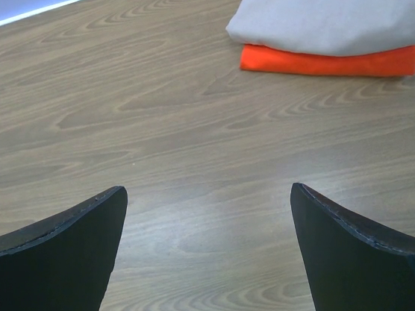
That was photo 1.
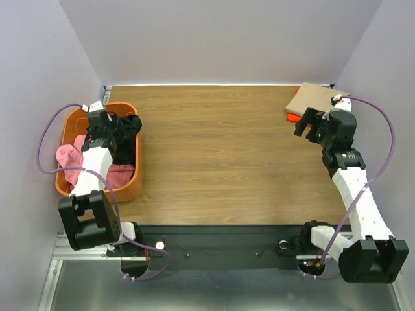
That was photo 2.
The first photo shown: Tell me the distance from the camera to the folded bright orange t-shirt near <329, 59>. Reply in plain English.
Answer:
The z-distance from the camera to the folded bright orange t-shirt near <329, 59> is 343 mm.
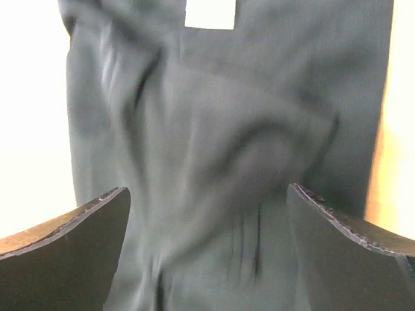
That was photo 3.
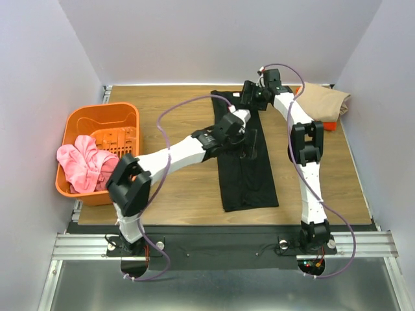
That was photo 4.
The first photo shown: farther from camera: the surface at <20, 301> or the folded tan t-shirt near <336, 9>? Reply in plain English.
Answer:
Between the folded tan t-shirt near <336, 9> and the surface at <20, 301>, the one that lies farther from the camera is the folded tan t-shirt near <336, 9>.
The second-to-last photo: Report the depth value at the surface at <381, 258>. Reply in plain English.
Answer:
The scene depth at the surface at <381, 258> is 63 mm.
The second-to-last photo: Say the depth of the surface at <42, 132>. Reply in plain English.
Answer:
Along the camera's viewing axis, the surface at <42, 132> is 288 mm out.
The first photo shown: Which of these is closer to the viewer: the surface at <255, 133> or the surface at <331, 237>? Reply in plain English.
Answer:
From the camera's viewpoint, the closer of the surface at <255, 133> and the surface at <331, 237> is the surface at <331, 237>.
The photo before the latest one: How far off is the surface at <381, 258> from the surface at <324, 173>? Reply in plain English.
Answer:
As the crow flies, the surface at <324, 173> to the surface at <381, 258> is 95 mm.
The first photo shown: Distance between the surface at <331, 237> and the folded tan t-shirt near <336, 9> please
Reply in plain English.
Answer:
The surface at <331, 237> and the folded tan t-shirt near <336, 9> are 306 mm apart.
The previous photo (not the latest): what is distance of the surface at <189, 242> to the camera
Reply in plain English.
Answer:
Seen from the camera, the surface at <189, 242> lies at a depth of 213 mm.
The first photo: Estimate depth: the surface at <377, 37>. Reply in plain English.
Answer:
The surface at <377, 37> sits 291 mm from the camera.
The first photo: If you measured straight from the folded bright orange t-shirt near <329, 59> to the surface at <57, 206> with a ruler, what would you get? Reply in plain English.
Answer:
The distance from the folded bright orange t-shirt near <329, 59> to the surface at <57, 206> is 418 mm.
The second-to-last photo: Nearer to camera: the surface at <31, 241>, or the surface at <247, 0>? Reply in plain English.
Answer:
Out of the surface at <31, 241> and the surface at <247, 0>, closest to the camera is the surface at <31, 241>.
